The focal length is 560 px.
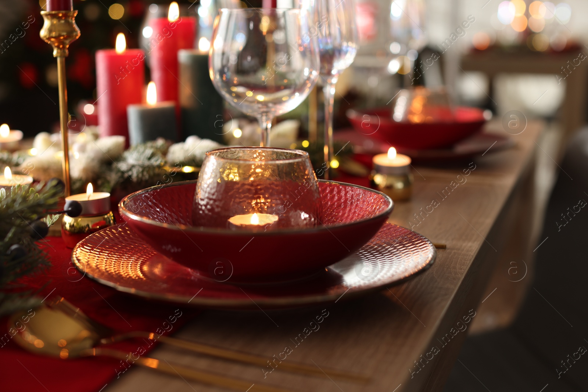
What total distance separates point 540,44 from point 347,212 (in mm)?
4668

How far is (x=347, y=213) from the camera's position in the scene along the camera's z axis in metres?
0.48

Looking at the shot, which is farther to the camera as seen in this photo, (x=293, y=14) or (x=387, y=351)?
(x=293, y=14)

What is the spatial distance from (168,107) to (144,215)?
42cm

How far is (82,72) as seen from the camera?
2215 millimetres

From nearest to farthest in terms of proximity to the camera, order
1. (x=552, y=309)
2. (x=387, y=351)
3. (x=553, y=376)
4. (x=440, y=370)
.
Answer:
(x=387, y=351), (x=440, y=370), (x=553, y=376), (x=552, y=309)

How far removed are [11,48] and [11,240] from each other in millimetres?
1926

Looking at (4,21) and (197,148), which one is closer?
(197,148)

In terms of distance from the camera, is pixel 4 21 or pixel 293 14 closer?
pixel 293 14

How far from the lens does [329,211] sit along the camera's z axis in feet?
1.63

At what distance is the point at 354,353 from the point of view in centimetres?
35

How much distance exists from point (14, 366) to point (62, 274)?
147 mm

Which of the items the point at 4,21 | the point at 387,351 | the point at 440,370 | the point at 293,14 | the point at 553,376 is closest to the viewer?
the point at 387,351

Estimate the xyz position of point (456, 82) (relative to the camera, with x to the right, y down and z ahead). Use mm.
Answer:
(1390, -972, 4801)

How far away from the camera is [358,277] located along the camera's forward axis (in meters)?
0.41

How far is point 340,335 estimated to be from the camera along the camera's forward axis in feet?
1.23

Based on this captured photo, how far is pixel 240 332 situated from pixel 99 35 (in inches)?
82.4

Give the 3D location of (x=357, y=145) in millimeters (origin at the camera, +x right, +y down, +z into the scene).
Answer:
(118, -93, 1039)

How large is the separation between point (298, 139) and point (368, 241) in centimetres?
64

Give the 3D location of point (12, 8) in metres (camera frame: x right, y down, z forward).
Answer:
(-1.09, -0.72, 2.17)

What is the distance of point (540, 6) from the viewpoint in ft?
18.6

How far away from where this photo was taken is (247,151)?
47 centimetres

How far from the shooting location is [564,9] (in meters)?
5.64
